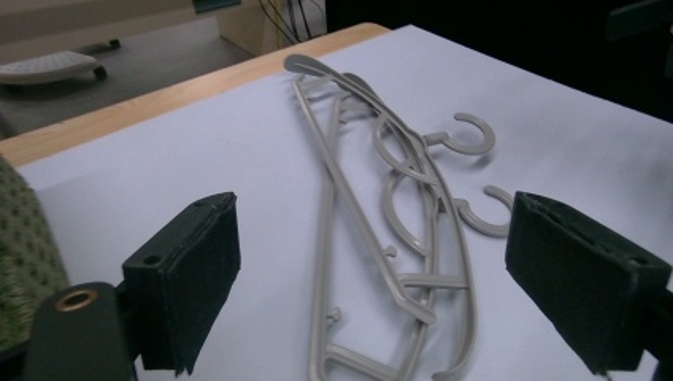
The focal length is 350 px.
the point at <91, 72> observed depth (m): 1.646
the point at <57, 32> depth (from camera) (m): 1.102
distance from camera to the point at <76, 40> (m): 1.146
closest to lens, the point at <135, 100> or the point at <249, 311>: point at <249, 311>
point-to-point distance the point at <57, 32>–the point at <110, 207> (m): 1.180
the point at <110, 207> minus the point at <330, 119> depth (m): -0.085
